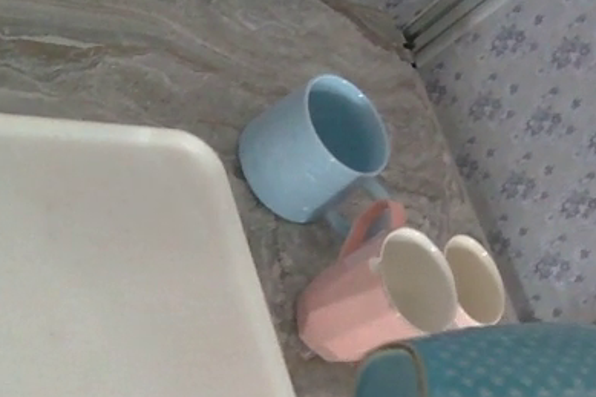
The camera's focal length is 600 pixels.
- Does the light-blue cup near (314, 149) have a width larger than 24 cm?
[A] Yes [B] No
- [B]
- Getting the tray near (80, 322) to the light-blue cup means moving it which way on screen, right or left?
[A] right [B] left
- [A]
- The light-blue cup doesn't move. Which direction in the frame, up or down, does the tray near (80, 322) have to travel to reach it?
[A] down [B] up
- [B]
